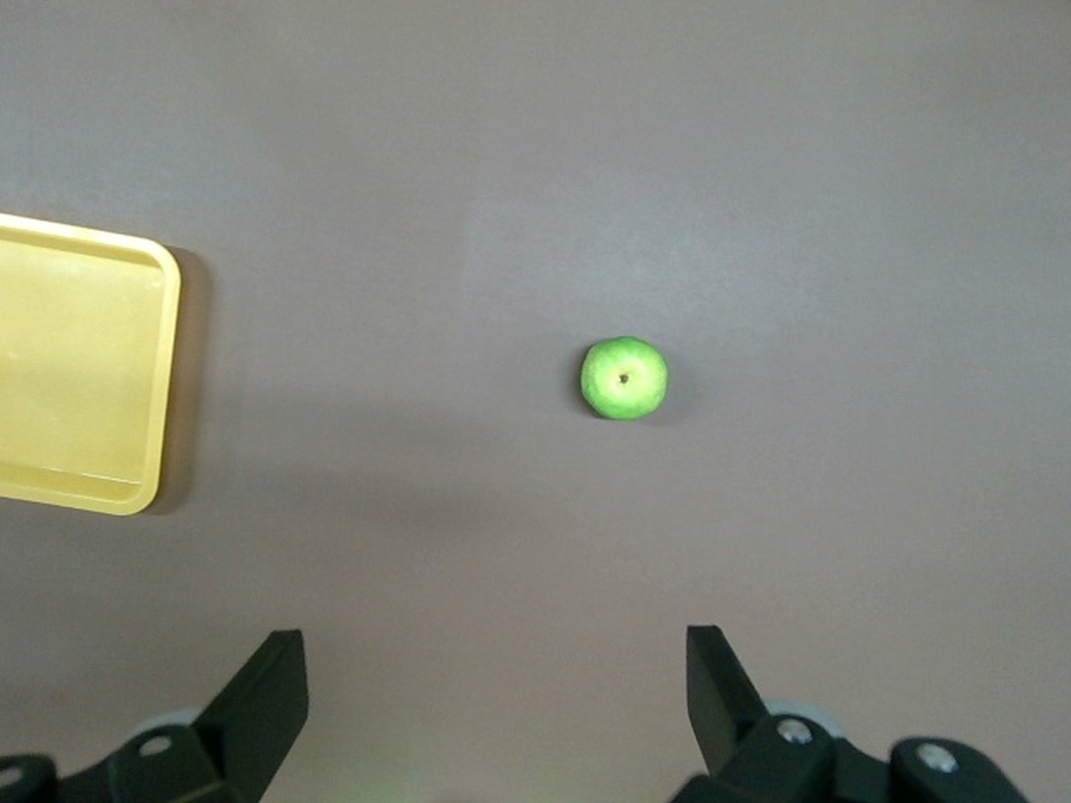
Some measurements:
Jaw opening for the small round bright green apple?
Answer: About 7.5 centimeters
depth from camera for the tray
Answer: About 61.7 centimeters
